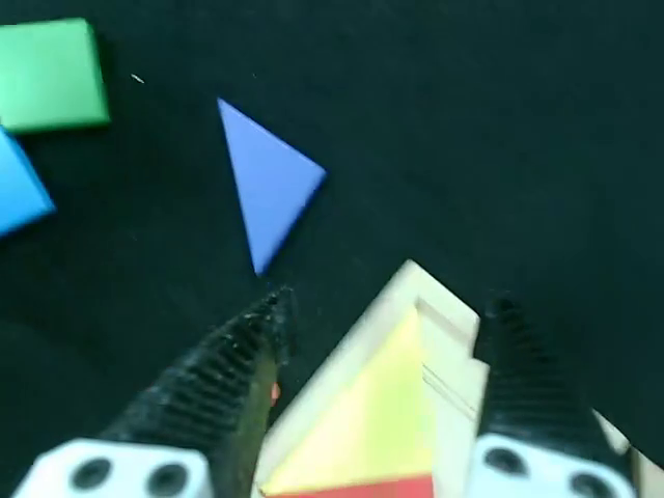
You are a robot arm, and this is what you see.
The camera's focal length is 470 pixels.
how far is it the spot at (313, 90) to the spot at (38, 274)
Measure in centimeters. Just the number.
12.8
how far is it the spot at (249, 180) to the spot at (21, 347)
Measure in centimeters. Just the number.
10.8
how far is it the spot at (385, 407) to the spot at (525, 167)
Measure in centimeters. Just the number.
11.7
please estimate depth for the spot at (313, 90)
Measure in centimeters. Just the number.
18.8
